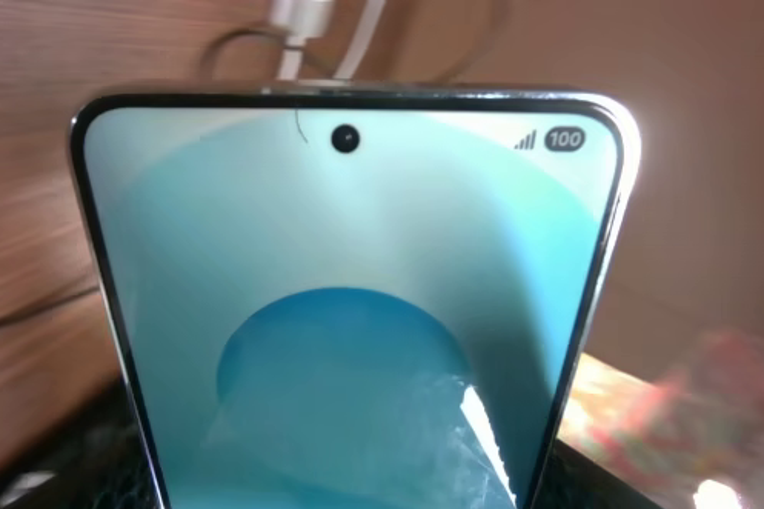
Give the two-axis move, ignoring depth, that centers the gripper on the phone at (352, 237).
Right by 0.1 inches, up by 1.8 inches
